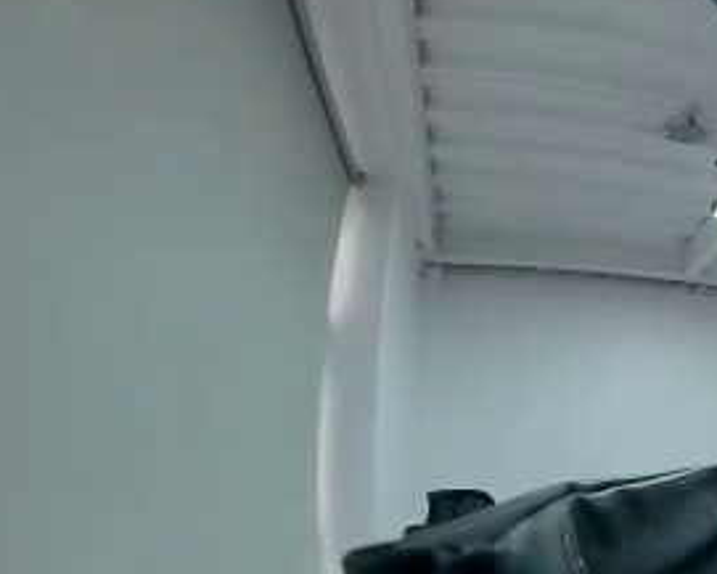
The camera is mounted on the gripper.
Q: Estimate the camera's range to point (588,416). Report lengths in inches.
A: 85.8 in
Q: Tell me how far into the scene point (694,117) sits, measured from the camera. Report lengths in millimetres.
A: 1240 mm
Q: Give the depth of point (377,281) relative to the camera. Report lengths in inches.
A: 71.8 in
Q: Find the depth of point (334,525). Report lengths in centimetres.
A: 139.2 cm
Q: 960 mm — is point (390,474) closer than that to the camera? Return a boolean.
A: false
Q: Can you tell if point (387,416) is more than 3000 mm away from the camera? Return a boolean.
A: false
